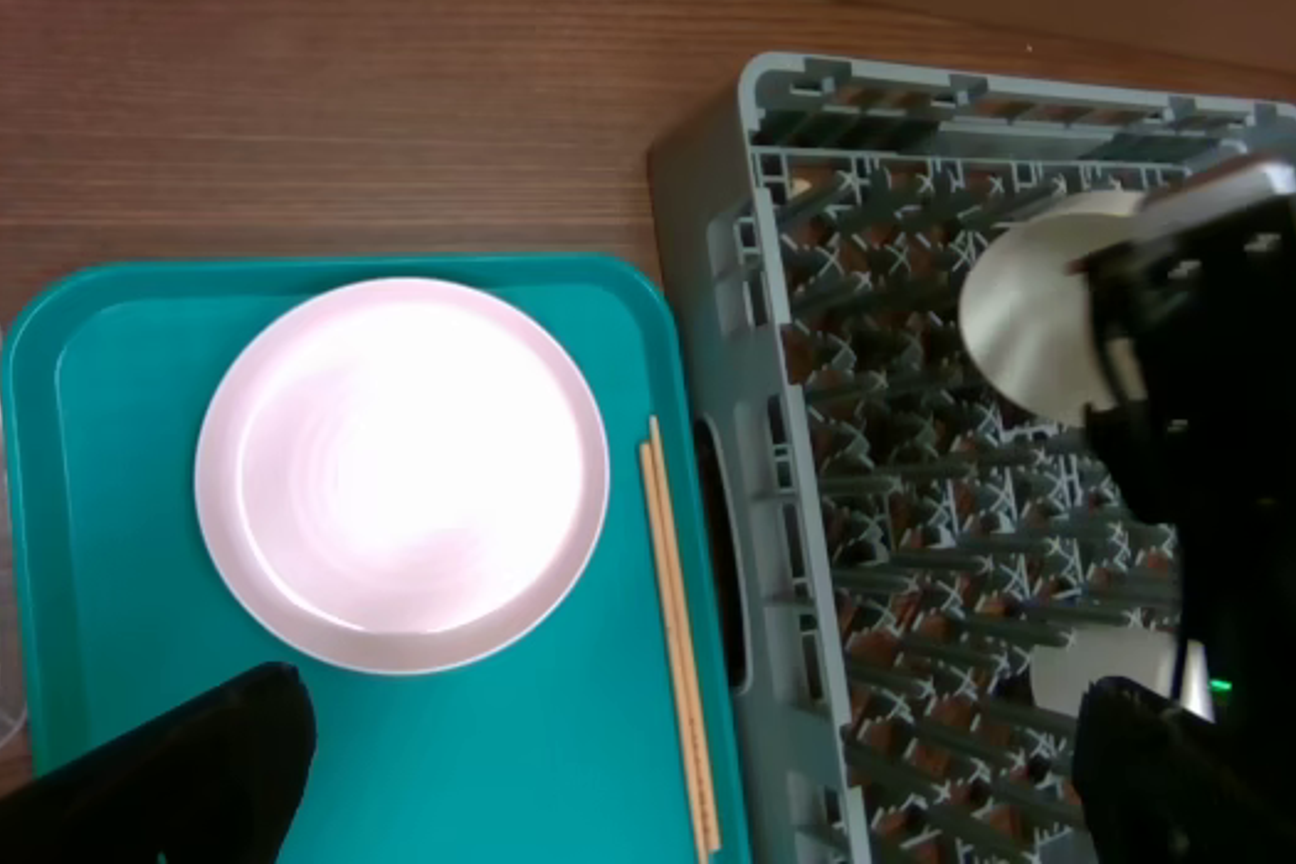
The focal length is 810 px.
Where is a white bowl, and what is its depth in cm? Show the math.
Location: (406, 472)
Endpoints: (196, 476), (608, 476)
Apparent span = 608 - 196 = 412 px
True span ≈ 18.7 cm
Depth = focal length * true span / apparent span = 810 * 18.7 / 412 = 36.8 cm
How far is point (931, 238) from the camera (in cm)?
53.1
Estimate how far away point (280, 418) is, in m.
0.370
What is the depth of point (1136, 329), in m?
0.253
